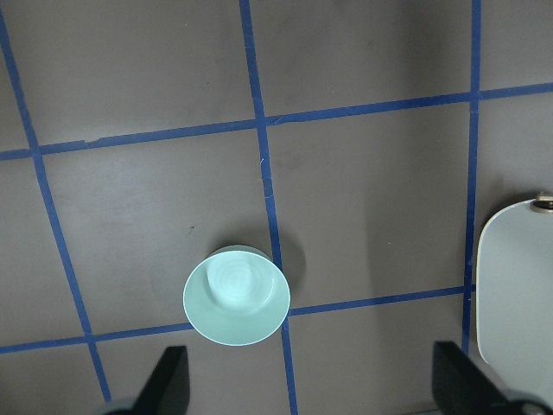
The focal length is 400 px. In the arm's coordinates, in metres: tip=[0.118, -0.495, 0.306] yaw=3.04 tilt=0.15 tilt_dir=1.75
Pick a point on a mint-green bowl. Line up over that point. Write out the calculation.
Mint-green bowl: pixel (237, 291)
Spot straight below the gripper: (278, 194)
Error right in the image ≈ -0.052 m
Error up in the image ≈ -0.122 m
Image right, in the arm's axes = (cos(yaw), sin(yaw)) = (cos(3.04), sin(3.04)) = (-0.995, 0.101)
Image up, in the arm's axes = (-sin(yaw), cos(yaw)) = (-0.101, -0.995)
Move = error right * image right + error up * image up = -0.052 * (-0.995, 0.101) + (-0.122) * (-0.101, -0.995) = (0.064, 0.116) m
Goal = tip + move = (0.118, -0.495) + (0.064, 0.116) = (0.182, -0.379) m
Length of the move = sqrt(0.064^2 + 0.116^2) = 0.132 m
Lined up already (within 0.02 m)? 0.132 >= 0.02, so no
